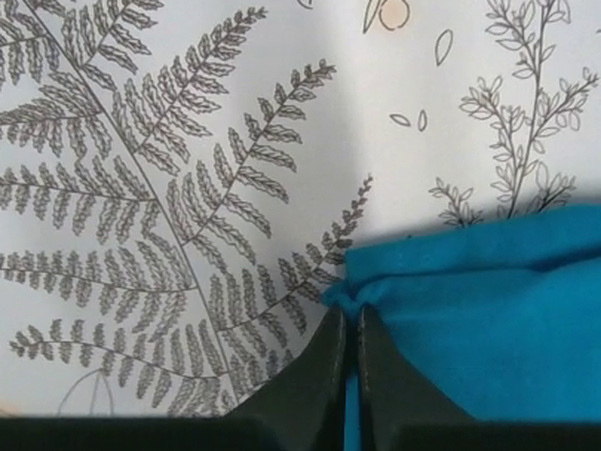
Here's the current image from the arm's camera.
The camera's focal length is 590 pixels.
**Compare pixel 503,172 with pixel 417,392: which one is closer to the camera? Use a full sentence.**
Comparing how far pixel 503,172 and pixel 417,392 are from the camera, the nearer is pixel 417,392.

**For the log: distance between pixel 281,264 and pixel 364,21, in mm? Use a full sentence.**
A straight line from pixel 281,264 to pixel 364,21 would be 62 mm long.

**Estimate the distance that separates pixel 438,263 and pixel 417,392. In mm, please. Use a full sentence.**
The segment joining pixel 438,263 and pixel 417,392 has a length of 61 mm.

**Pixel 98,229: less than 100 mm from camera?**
no

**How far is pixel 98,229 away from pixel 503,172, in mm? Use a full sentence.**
The straight-line distance between pixel 98,229 and pixel 503,172 is 101 mm.

